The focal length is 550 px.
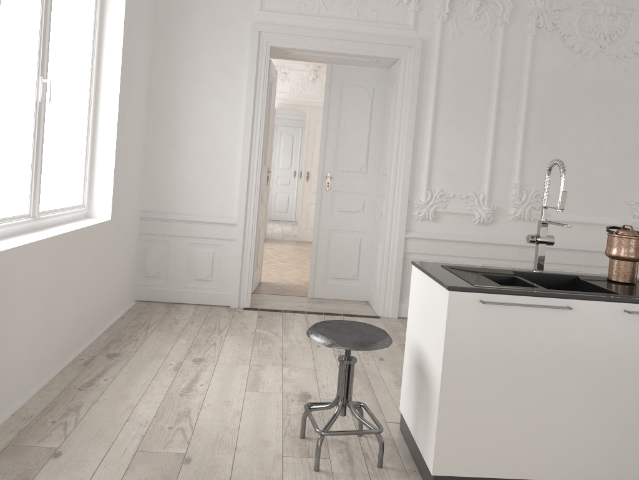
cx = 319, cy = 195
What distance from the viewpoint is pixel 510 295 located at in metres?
2.25

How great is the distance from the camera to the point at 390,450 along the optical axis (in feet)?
8.68

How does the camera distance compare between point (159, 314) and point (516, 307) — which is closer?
point (516, 307)

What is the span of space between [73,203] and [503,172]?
3749 millimetres

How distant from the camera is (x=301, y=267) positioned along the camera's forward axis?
24.5 ft

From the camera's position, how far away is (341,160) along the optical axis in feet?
18.7

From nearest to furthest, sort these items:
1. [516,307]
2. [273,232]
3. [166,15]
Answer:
[516,307], [166,15], [273,232]

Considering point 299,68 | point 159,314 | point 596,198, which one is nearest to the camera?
point 159,314

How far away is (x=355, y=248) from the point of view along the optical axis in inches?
226

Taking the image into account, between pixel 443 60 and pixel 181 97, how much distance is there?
2.45 m

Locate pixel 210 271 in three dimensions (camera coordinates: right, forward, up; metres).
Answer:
(-1.00, 5.07, -0.69)

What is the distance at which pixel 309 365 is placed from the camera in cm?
373

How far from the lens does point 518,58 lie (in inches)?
204

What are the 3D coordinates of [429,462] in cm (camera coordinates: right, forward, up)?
(46, 231, -112)

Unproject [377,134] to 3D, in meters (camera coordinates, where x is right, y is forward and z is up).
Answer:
(0.60, 5.70, 0.64)

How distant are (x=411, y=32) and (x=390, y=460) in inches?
149

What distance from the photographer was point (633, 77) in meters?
5.27

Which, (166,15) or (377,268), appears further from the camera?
(377,268)

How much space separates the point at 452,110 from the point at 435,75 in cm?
37

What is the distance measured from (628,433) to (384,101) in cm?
396

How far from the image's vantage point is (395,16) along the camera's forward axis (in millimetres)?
5091

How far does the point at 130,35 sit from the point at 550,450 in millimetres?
3872

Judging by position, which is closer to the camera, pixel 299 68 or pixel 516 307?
pixel 516 307
